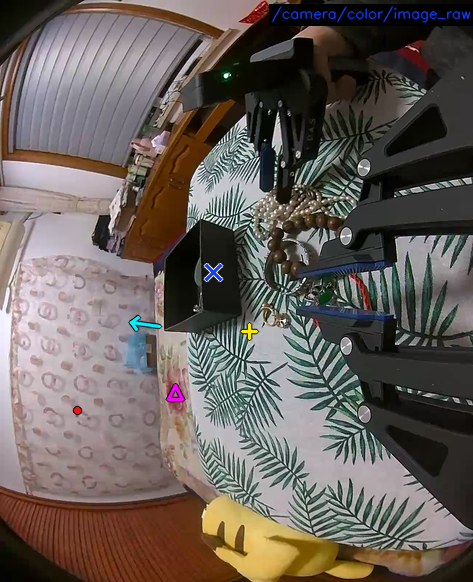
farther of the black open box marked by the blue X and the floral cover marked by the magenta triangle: The floral cover
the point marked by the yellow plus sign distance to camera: 0.3 metres
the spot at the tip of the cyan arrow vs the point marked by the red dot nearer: The point marked by the red dot
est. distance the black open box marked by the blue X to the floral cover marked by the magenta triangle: 1.1 metres
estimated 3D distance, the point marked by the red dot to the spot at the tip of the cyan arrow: 1.0 metres
